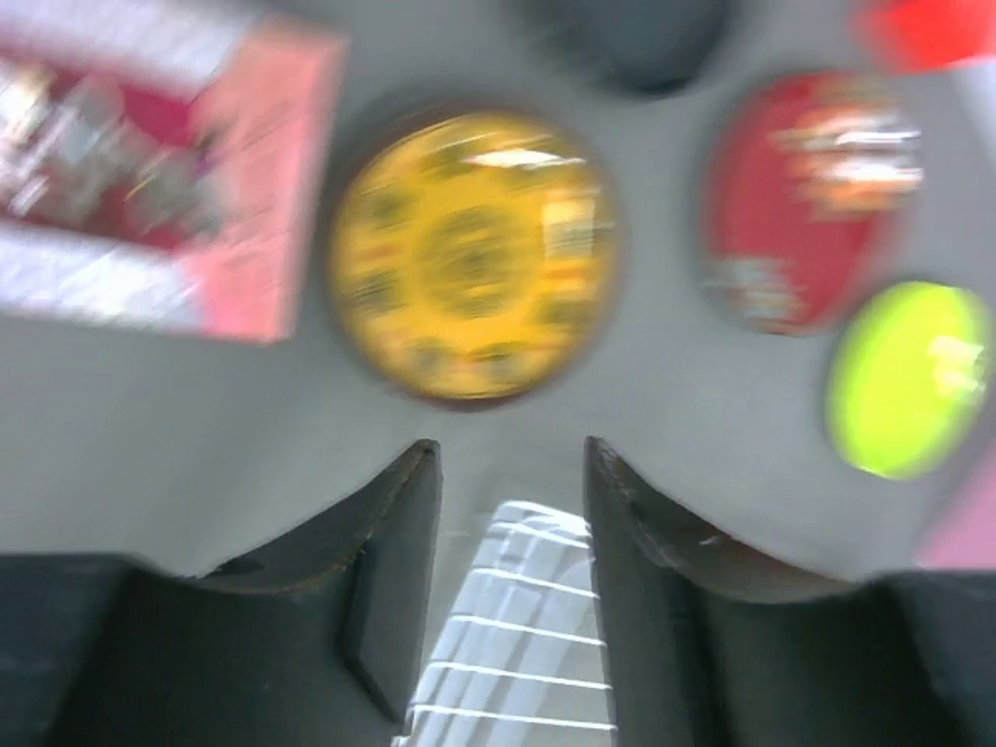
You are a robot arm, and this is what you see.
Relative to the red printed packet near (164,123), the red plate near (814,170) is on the right in the image.
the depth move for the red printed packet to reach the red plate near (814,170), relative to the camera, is farther
